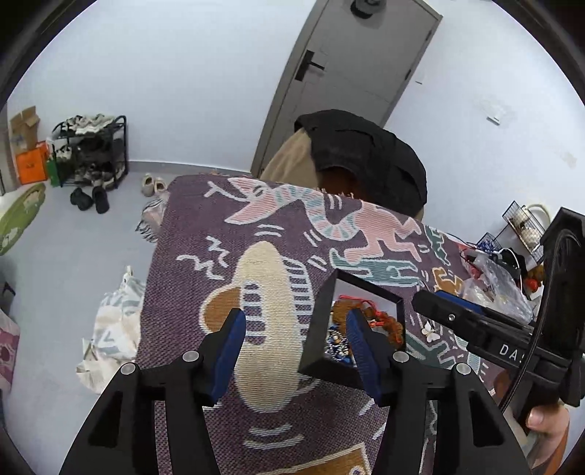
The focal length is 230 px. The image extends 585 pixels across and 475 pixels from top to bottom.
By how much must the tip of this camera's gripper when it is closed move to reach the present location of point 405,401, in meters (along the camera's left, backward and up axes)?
(-0.035, 0.077, -0.012)

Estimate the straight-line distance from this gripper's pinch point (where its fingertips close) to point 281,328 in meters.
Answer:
0.134

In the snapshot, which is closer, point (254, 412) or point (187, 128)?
point (254, 412)

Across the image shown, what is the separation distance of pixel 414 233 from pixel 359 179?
23.6 centimetres

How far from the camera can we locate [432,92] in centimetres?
101.1

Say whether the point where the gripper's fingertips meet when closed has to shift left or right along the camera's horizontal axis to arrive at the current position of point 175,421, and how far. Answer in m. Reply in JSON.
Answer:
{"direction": "left", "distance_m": 0.034}

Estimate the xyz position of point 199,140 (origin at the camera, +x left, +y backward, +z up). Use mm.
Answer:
(688, -1378, 821)

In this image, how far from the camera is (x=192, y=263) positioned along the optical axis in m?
0.261

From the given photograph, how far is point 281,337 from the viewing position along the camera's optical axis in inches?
9.62

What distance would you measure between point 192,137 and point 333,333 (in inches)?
64.28

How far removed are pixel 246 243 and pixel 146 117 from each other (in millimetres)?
1543

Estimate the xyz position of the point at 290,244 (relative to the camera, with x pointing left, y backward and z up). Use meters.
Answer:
(0.006, -0.351, 0.015)

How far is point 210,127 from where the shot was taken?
51.97 inches

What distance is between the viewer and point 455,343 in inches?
13.09

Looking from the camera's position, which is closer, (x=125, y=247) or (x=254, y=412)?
(x=254, y=412)

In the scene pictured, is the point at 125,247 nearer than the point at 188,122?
Yes

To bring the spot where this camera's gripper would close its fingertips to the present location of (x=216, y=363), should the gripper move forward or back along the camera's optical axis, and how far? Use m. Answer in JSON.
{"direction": "back", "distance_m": 0.056}

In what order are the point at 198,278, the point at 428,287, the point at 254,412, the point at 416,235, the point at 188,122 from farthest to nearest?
1. the point at 188,122
2. the point at 416,235
3. the point at 428,287
4. the point at 198,278
5. the point at 254,412

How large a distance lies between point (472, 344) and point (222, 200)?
367 mm

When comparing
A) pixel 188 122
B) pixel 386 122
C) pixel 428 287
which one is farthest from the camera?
pixel 386 122

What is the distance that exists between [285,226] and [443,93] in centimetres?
150.4

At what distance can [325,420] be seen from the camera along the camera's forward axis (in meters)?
0.193

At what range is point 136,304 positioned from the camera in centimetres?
37.3

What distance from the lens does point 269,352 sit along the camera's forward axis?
0.749 feet

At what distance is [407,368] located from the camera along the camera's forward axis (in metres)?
0.067

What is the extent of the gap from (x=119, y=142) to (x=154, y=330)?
65.15 inches

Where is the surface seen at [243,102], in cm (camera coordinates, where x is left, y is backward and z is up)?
(34.3, -123.3, 101.4)
